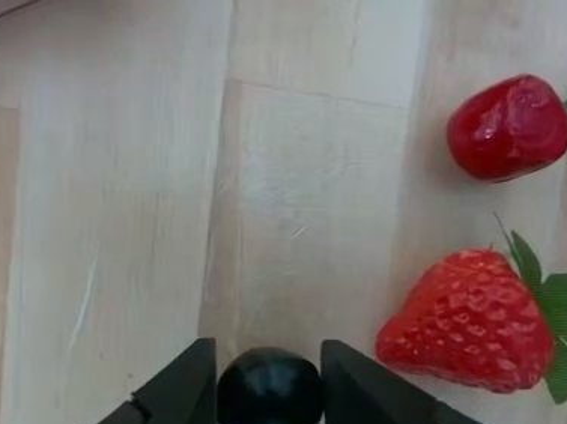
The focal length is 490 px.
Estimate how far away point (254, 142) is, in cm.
11.3
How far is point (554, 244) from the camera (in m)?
0.127
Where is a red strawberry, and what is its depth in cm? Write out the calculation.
Location: (466, 336)
Endpoints: (457, 382), (487, 249)
Apparent span = √((487 - 457)² + (382 - 249)²) = 136 px
Actual span ≈ 2.9 cm
Distance from the camera = focal length × actual span / apparent span = 490 × 2.9 / 136 = 10.4 cm
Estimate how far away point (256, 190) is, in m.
0.115
